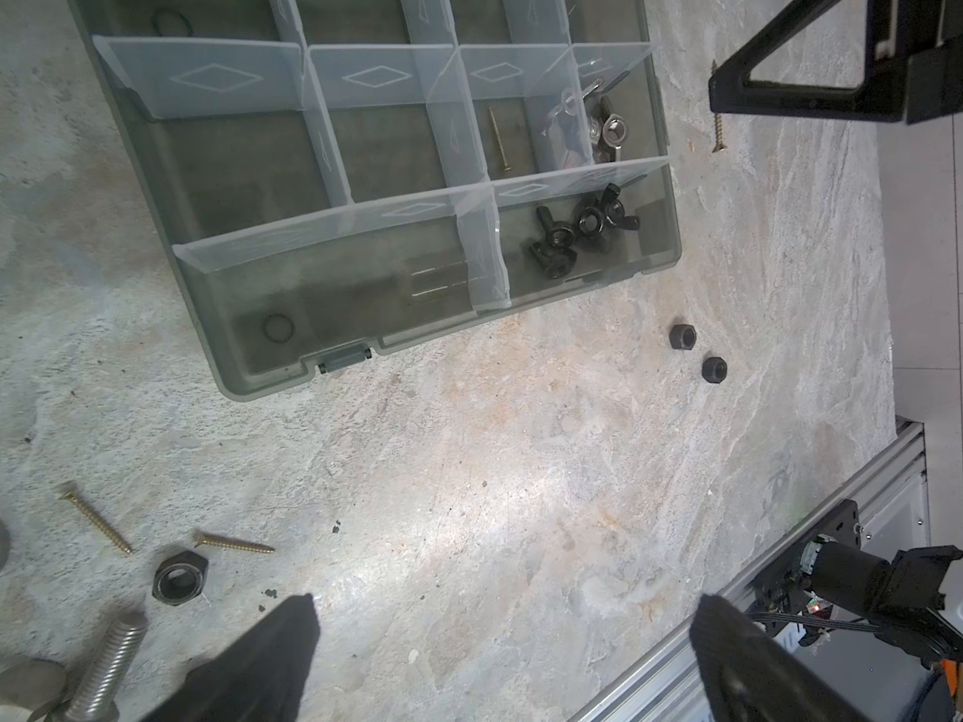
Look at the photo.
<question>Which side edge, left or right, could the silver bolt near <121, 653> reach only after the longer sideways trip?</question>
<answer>Right.</answer>
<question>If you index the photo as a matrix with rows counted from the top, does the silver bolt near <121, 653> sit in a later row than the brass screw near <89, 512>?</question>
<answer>Yes.</answer>
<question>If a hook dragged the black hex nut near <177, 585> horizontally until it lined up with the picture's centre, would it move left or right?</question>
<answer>Right.</answer>
